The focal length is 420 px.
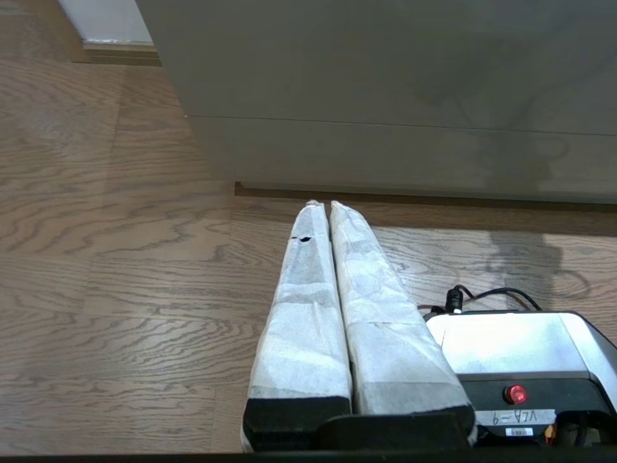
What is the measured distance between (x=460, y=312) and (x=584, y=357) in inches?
7.75

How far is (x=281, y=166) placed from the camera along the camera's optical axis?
813 mm

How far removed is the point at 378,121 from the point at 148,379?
690 millimetres

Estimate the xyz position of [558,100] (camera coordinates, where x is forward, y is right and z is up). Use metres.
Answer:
(0.583, 0.339, 0.177)

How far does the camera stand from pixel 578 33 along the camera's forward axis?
1.558 ft

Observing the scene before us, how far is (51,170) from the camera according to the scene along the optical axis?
100.2cm

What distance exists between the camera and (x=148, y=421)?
2.763 feet

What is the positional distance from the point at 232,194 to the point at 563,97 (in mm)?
673

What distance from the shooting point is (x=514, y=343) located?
0.658 metres

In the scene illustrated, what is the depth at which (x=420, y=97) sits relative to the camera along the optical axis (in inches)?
22.87

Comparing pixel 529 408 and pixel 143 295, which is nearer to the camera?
pixel 529 408

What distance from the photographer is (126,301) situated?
3.000 feet

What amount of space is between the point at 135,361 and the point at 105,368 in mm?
67

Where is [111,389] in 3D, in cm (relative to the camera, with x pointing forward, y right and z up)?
(85.9, -41.5, -33.2)

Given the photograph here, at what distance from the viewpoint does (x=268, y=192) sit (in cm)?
99.0

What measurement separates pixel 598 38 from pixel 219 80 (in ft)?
1.465

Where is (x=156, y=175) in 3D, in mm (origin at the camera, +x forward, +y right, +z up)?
(1007, -370, 135)

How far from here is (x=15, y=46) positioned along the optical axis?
1.104 metres

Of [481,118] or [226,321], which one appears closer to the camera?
[481,118]

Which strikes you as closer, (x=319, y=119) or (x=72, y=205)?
(x=319, y=119)

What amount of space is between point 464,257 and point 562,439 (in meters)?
0.414
